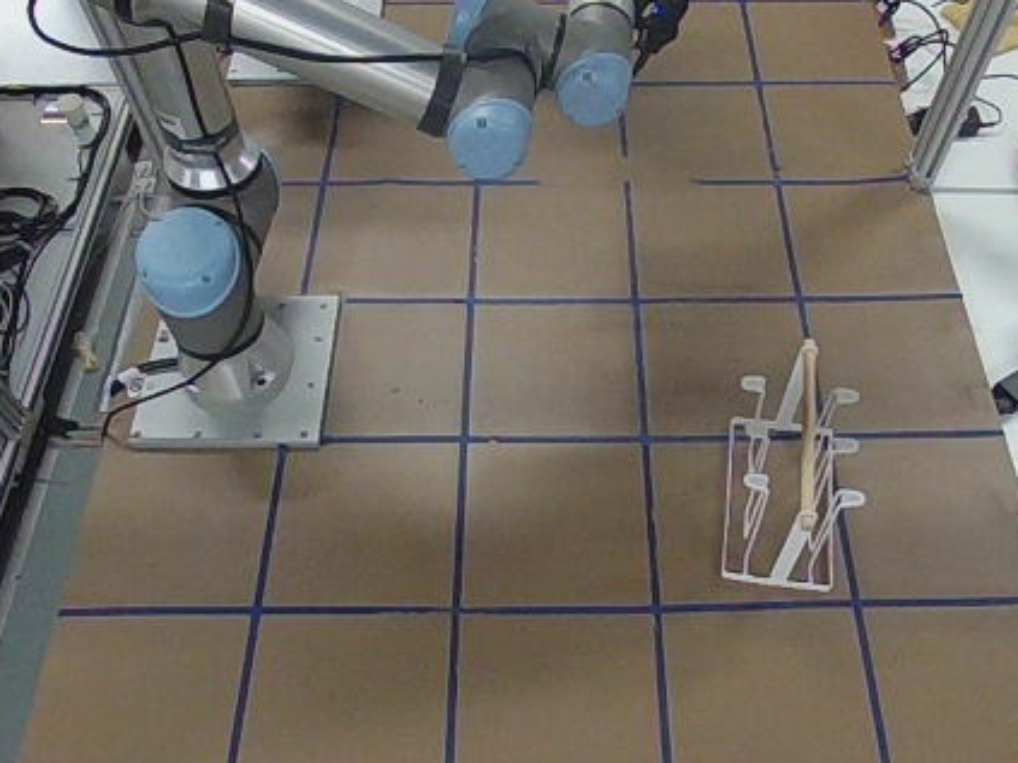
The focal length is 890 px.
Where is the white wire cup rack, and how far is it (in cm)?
(778, 468), 115.1 cm
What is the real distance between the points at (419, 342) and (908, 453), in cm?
68.0
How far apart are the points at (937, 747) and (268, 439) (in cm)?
89.5
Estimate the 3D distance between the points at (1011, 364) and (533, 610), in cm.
82.4
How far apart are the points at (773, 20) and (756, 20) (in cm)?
3.1
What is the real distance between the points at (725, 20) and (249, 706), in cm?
142.8
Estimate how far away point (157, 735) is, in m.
0.991
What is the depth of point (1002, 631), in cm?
104.2
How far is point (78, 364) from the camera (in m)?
2.242
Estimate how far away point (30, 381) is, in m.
2.052
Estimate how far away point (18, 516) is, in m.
2.044
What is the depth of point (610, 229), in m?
1.365
